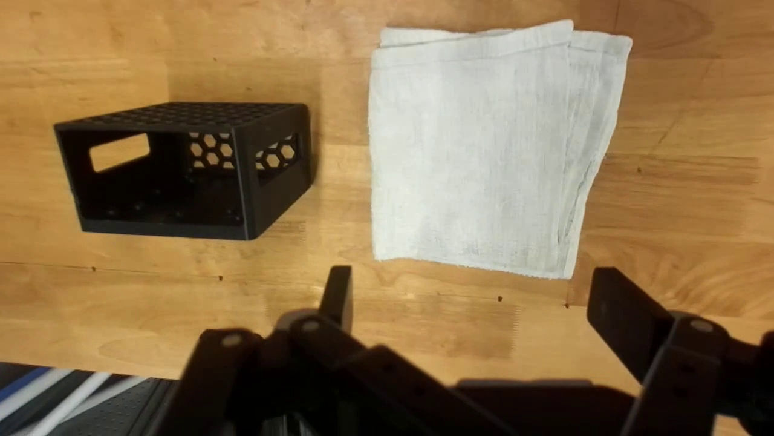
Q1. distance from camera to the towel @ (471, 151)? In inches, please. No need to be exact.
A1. ~16 inches.

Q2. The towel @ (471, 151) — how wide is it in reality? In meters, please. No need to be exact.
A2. ~0.21 meters.

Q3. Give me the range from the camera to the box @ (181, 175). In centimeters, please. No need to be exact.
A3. ~42 centimeters.

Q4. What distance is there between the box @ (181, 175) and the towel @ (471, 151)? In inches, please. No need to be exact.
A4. ~11 inches.

